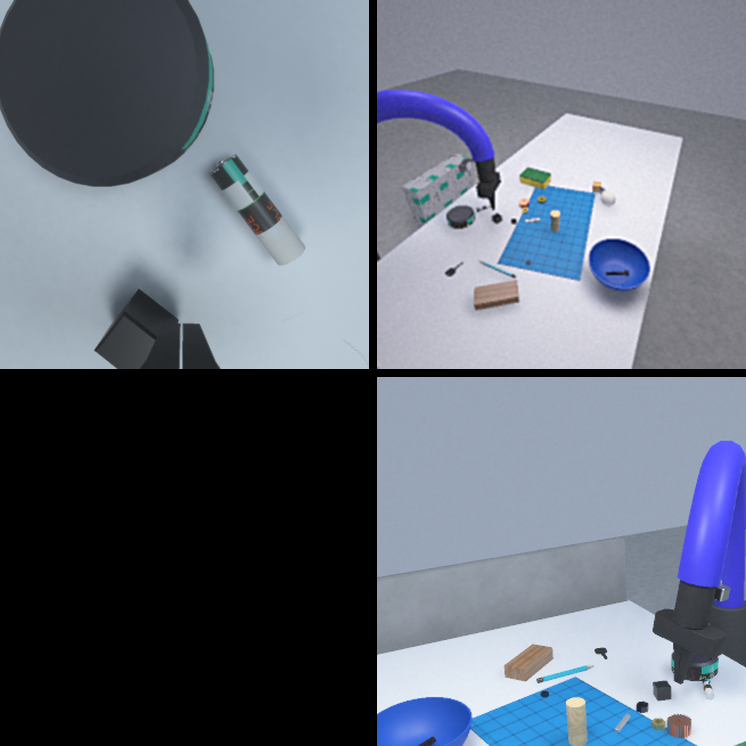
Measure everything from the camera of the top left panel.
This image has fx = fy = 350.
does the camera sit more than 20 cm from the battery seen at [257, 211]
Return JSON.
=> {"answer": false}
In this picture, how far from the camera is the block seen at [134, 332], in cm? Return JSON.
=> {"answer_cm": 15.1}
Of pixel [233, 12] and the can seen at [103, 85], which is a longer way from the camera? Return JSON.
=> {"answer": "pixel [233, 12]"}
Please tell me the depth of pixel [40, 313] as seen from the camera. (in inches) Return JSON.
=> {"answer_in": 7.3}
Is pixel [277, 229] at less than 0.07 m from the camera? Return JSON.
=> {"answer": false}
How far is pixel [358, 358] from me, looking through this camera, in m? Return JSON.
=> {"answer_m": 0.164}
